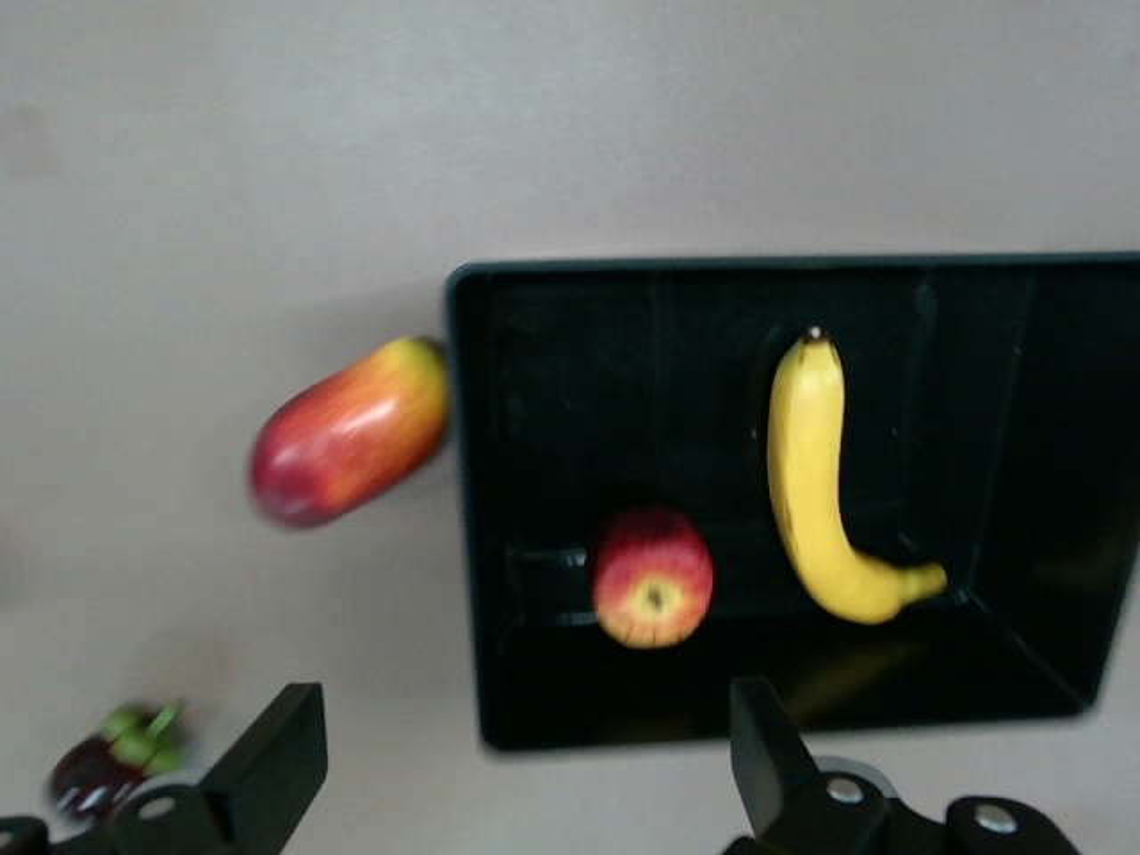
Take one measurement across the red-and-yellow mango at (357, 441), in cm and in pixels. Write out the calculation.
Actual span ~ 6.2 cm
Opposite edges: (322, 380), (385, 490)
Span in pixels = sqrt((385 - 322)**2 + (490 - 380)**2) = 127 px
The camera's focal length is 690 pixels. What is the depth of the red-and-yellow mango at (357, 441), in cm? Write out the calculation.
Depth = focal length * actual span / span in pixels = 690 * 6.2 / 127 = 33.7 cm
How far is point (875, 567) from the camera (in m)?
0.409
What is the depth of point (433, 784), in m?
0.474
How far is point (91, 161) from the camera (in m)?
0.329
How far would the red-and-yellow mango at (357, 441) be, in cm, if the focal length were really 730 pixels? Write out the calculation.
Depth = focal length * actual span / span in pixels = 730 * 6.2 / 127 = 35.6 cm
